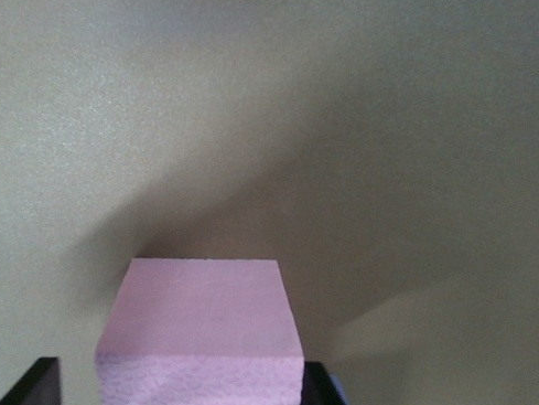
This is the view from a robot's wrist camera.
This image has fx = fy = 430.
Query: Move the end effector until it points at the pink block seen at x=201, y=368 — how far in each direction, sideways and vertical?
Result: Shift 0.9 cm right and 2.5 cm up.
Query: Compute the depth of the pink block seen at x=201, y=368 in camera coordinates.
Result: 12.0 cm from the camera.
